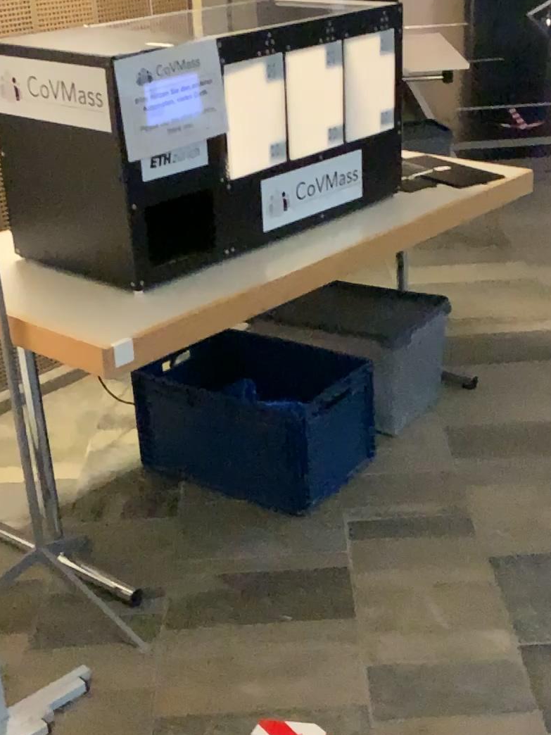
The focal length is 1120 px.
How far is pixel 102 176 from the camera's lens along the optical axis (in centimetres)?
244

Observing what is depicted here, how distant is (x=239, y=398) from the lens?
3088 mm

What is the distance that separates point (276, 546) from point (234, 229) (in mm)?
813

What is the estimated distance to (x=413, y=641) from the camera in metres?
2.48

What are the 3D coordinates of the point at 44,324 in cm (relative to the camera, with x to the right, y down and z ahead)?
(-50, -9, 243)

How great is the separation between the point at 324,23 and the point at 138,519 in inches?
54.5

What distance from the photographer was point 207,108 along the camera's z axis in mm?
2542

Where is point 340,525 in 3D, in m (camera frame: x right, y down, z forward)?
(0.17, 0.41, 2.95)

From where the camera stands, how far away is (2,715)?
227 cm

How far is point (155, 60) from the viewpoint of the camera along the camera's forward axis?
2.44 meters

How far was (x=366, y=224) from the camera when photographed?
2.93 meters

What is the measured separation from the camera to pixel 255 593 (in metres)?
2.68

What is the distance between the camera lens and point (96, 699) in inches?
93.4

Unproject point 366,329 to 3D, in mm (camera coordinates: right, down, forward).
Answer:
(274, -113, 3361)
